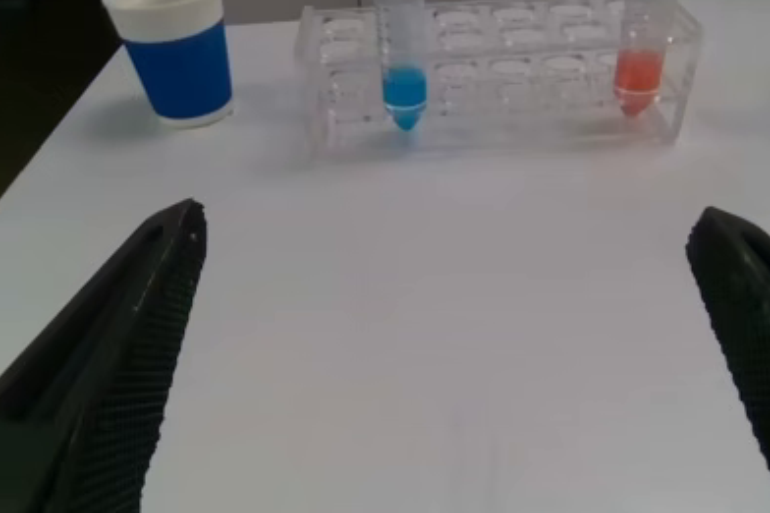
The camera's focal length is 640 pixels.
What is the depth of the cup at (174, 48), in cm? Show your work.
Real size ≈ 6.4 cm
Edges: (127, 53), (225, 43)
Size in pixels = √((225 − 127)² + (53 − 43)²) = 99 px
Depth = focal length × real size / size in pixels = 640 × 6.4 / 99 = 41.4 cm
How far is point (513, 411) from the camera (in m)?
0.266
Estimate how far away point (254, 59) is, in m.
0.544
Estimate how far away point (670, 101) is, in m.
0.397
